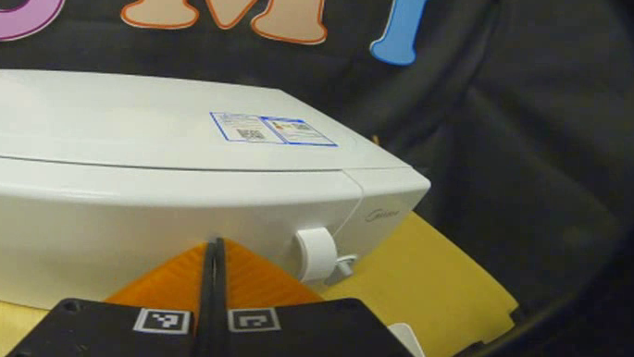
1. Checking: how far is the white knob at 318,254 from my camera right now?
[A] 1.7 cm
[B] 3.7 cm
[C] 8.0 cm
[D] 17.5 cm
[D]
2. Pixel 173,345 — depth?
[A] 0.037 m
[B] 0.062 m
[B]
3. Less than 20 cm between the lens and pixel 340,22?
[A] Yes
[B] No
[B]
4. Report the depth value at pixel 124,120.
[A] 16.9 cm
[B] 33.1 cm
[A]
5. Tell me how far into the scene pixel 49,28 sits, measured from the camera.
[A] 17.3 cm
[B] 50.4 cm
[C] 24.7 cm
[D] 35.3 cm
[C]
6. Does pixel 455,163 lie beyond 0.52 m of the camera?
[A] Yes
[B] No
[A]
